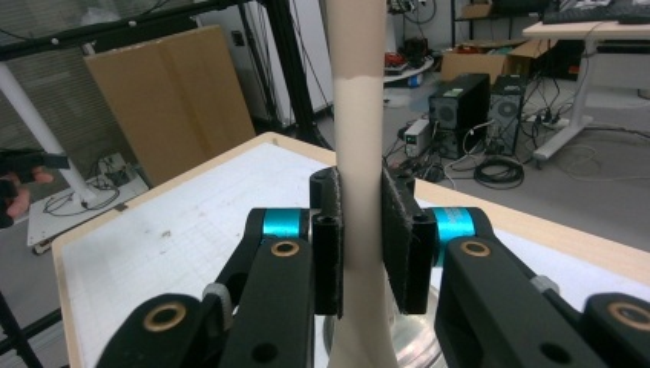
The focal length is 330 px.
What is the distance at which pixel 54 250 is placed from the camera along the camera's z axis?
26.15 inches

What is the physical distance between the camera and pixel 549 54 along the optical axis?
2.32 metres

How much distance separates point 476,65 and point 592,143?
99.0 cm

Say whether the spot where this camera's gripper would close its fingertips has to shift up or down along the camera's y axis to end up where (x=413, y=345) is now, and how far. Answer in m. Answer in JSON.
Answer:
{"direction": "down", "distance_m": 0.161}

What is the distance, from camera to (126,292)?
51.4cm

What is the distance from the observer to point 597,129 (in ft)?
5.87

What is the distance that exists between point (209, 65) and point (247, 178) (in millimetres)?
1514

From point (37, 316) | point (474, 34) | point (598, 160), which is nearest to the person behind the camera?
point (37, 316)

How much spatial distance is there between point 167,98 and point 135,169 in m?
0.68

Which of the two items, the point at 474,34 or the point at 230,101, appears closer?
the point at 230,101

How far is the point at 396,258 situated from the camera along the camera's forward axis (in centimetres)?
8.6

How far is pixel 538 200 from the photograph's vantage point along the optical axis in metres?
1.42

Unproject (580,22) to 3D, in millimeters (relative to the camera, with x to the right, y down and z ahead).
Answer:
(982, -620, 1272)

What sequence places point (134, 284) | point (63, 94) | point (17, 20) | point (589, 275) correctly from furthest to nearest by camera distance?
point (63, 94), point (17, 20), point (134, 284), point (589, 275)

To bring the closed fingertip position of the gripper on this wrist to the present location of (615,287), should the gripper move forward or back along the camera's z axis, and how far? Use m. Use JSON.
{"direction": "forward", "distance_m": 0.247}

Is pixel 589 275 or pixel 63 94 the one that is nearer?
pixel 589 275

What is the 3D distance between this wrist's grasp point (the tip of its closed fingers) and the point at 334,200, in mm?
27

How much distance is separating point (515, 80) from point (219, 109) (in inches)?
67.11

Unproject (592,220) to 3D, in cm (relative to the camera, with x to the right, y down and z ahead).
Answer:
(103.0, 14.1, 127.2)

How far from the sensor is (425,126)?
1.88 metres

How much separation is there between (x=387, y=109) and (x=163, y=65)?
163.4 cm

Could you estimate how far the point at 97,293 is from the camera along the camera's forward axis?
52.4 cm

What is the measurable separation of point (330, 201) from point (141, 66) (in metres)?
2.08

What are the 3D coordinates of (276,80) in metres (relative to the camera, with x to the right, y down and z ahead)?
(-0.263, -0.560, 1.812)

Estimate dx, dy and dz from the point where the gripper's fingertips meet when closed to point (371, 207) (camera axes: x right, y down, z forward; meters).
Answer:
(0.006, 0.001, -0.008)

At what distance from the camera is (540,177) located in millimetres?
1551

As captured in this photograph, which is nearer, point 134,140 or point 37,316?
point 37,316
